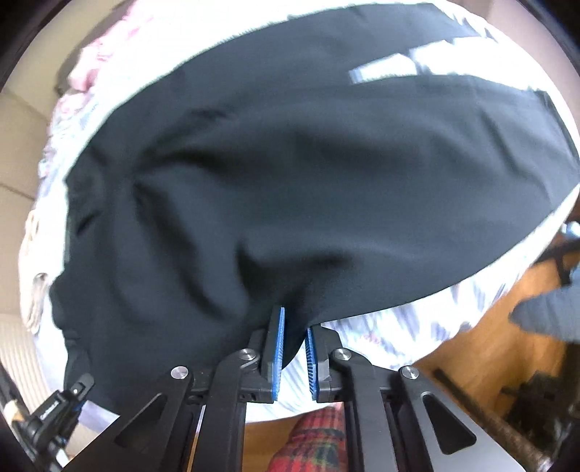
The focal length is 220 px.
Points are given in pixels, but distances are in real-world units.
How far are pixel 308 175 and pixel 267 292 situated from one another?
9.2 centimetres

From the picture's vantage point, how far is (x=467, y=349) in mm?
528

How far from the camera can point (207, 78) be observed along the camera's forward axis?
188 millimetres

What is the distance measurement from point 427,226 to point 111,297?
0.285 metres

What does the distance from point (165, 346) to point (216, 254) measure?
94 mm

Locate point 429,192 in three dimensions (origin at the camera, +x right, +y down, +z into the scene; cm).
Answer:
(11.3, -4.7, 15.7)

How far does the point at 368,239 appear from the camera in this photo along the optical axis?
0.148 metres

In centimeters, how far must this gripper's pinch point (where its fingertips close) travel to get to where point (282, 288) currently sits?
2.6

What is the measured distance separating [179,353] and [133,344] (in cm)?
5.3

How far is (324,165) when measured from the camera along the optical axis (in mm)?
164

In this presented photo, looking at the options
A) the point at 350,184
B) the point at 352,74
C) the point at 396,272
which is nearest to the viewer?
the point at 396,272

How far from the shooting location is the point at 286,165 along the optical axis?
16.6 centimetres

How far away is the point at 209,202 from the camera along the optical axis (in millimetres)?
169

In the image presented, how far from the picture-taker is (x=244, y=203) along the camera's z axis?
168 mm

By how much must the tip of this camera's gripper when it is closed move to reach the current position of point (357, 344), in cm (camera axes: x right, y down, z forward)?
(4.8, 3.7, 2.8)

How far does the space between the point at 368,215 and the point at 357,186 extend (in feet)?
0.081

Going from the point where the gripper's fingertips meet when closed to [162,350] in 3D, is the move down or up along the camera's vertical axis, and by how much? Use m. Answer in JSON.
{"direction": "down", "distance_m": 0.051}

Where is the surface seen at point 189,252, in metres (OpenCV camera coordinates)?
(-0.083, 0.002, 0.165)

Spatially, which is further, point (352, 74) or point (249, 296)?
point (352, 74)

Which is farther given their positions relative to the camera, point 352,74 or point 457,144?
point 352,74

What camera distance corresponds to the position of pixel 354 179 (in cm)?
16.1

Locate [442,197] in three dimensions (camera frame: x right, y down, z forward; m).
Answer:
(0.126, -0.044, 0.156)

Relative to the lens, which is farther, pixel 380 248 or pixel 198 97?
pixel 198 97

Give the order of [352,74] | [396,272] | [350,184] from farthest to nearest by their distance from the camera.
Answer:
[352,74] > [350,184] > [396,272]

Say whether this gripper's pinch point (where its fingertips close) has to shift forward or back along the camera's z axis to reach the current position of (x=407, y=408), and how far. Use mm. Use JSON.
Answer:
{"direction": "back", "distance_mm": 80}

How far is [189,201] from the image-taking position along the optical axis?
0.552ft

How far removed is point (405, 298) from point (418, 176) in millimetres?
100
